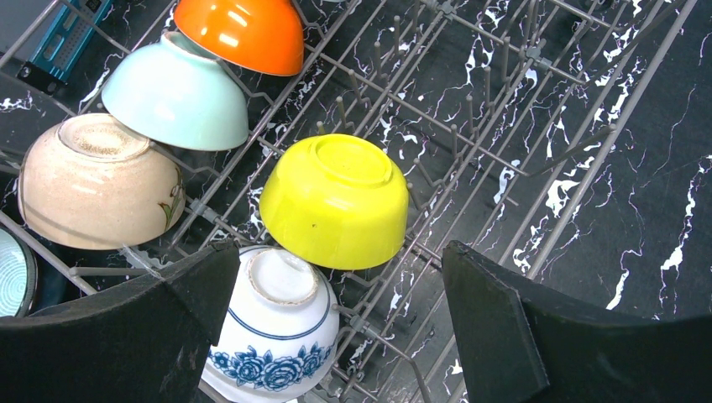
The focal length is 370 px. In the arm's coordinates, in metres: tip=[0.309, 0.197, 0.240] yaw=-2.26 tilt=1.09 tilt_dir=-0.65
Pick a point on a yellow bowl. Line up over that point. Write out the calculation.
Yellow bowl: pixel (334, 193)
Where the gripper would land: (354, 262)
Offset right in the image ≈ -0.010 m
Offset up in the image ≈ 0.042 m
Image right, in the arm's axes = (cos(yaw), sin(yaw)) = (cos(-2.26), sin(-2.26)) = (-0.636, -0.772)
Image up, in the arm's axes = (-sin(yaw), cos(yaw)) = (0.772, -0.636)
Move = offset right × image right + offset up × image up = -0.010 × (-0.636, -0.772) + 0.042 × (0.772, -0.636) = (0.039, -0.019) m
Goal = tip + move = (0.309, 0.197) + (0.039, -0.019) = (0.348, 0.178) m
Distance to move = √(0.039² + (-0.019)²) = 0.043 m
Already lined up (within 0.02 m)? 0.043 ≥ 0.02, so no
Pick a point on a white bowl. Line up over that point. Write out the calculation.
White bowl: pixel (270, 358)
Where the gripper would land: (354, 262)
Offset right in the image ≈ -0.049 m
Offset up in the image ≈ -0.057 m
Image right, in the arm's axes = (cos(yaw), sin(yaw)) = (cos(-2.26), sin(-2.26)) = (-0.636, -0.772)
Image up, in the arm's axes = (-sin(yaw), cos(yaw)) = (0.772, -0.636)
Move = offset right × image right + offset up × image up = -0.049 × (-0.636, -0.772) + (-0.057) × (0.772, -0.636) = (-0.013, 0.074) m
Goal = tip + move = (0.309, 0.197) + (-0.013, 0.074) = (0.296, 0.271) m
Distance to move = √((-0.013)² + 0.074²) = 0.075 m
Already lined up (within 0.02 m)? 0.075 ≥ 0.02, so no
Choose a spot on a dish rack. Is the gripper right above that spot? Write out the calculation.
Dish rack: pixel (466, 153)
Where the gripper would land: (354, 262)
Offset right in the image ≈ 0.110 m
Offset up in the image ≈ 0.122 m
Image right, in the arm's axes = (cos(yaw), sin(yaw)) = (cos(-2.26), sin(-2.26)) = (-0.636, -0.772)
Image up, in the arm's axes = (-sin(yaw), cos(yaw)) = (0.772, -0.636)
Move = offset right × image right + offset up × image up = 0.110 × (-0.636, -0.772) + 0.122 × (0.772, -0.636) = (0.024, -0.163) m
Goal = tip + move = (0.309, 0.197) + (0.024, -0.163) = (0.333, 0.034) m
Distance to move = √(0.024² + (-0.163)²) = 0.165 m
Lined up (within 0.02 m)? 0.165 ≥ 0.02, so no
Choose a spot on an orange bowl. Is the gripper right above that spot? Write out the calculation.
Orange bowl: pixel (245, 29)
Where the gripper would land: (354, 262)
Offset right in the image ≈ -0.088 m
Offset up in the image ≈ 0.188 m
Image right, in the arm's axes = (cos(yaw), sin(yaw)) = (cos(-2.26), sin(-2.26)) = (-0.636, -0.772)
Image up, in the arm's axes = (-sin(yaw), cos(yaw)) = (0.772, -0.636)
Move = offset right × image right + offset up × image up = -0.088 × (-0.636, -0.772) + 0.188 × (0.772, -0.636) = (0.201, -0.052) m
Goal = tip + move = (0.309, 0.197) + (0.201, -0.052) = (0.510, 0.145) m
Distance to move = √(0.201² + (-0.052)²) = 0.208 m
Lined up (within 0.02 m)? 0.208 ≥ 0.02, so no
